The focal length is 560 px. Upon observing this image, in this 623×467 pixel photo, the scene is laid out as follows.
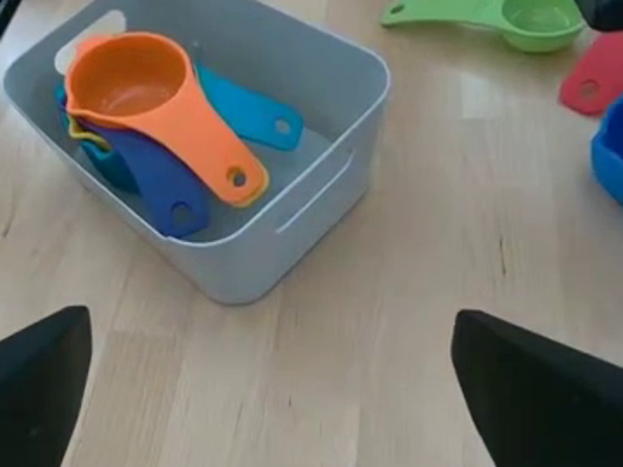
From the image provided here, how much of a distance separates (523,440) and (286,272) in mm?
223

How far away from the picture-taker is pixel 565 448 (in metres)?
0.08

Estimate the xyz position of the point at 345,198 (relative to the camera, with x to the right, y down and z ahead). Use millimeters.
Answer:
(17, -19, 315)

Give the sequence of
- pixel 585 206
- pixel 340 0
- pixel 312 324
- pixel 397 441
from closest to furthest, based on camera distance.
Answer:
1. pixel 397 441
2. pixel 312 324
3. pixel 585 206
4. pixel 340 0

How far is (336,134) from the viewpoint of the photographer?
34.7 cm

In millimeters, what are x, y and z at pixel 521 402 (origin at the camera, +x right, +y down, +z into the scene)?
(32, 26, 92)

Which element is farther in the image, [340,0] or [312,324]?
[340,0]

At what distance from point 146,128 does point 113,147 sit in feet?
0.09

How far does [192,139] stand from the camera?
28.5 centimetres

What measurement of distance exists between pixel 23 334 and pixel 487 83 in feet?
1.16

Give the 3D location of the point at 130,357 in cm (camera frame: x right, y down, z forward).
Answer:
(-9.9, 6.8, 29.6)

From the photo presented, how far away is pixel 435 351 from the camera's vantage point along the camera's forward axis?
29.2 cm

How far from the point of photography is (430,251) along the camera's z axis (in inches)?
12.66

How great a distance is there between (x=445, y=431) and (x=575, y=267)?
111 millimetres

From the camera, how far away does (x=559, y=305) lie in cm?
30.2

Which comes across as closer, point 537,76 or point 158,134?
point 158,134

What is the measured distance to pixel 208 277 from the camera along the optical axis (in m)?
0.28

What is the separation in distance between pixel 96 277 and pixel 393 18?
0.888 feet

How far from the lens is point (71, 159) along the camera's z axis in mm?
299

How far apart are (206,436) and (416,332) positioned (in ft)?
0.39

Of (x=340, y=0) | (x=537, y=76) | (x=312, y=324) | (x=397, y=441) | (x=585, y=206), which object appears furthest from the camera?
(x=340, y=0)

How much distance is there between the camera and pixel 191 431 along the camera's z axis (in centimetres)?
27.4

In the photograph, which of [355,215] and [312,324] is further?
[355,215]
